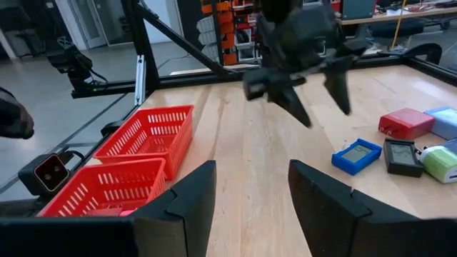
Q: How much farther forward along the gripper's pointing direction is the blue block located at <445, 113> than the fingertips?
A: 235 mm
Q: fingertips to the red block located at <405, 124> under 820 mm? (Y/N)
A: Y
Q: Where does the blue block located at <445, 113> sit laterally compared with the fingertips?
A: right 311 mm
